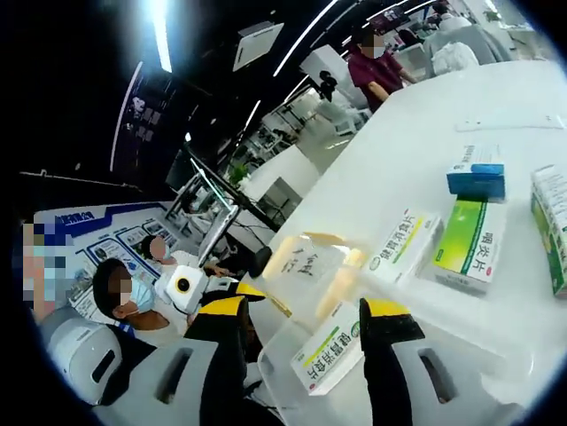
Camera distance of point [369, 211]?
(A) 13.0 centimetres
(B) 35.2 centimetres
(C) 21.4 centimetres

(B)

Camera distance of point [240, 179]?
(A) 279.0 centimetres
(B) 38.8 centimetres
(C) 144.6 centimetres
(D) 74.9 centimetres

(A)

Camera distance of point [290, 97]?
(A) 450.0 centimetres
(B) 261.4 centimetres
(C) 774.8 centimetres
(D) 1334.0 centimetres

(A)

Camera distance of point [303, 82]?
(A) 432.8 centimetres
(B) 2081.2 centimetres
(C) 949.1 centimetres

(A)

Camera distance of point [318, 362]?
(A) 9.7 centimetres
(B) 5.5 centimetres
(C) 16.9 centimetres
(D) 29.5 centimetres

(C)

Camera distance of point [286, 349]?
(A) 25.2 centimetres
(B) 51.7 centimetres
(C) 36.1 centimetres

(A)

